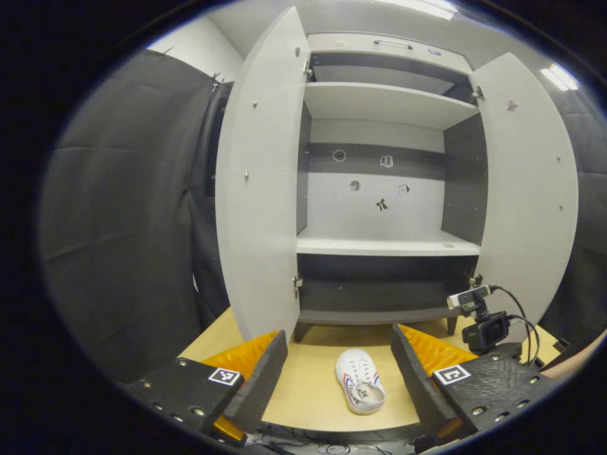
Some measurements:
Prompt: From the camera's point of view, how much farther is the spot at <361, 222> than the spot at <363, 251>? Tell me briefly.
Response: 22.7 centimetres, approximately.

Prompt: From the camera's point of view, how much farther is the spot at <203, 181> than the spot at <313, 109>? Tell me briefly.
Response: 26.0 centimetres, approximately.

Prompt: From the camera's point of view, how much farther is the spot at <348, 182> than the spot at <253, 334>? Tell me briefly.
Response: 40.8 centimetres, approximately.

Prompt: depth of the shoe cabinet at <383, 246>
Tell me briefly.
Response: Roughly 43.0 centimetres from the viewpoint.

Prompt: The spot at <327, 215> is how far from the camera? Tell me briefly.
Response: Roughly 65.4 centimetres.

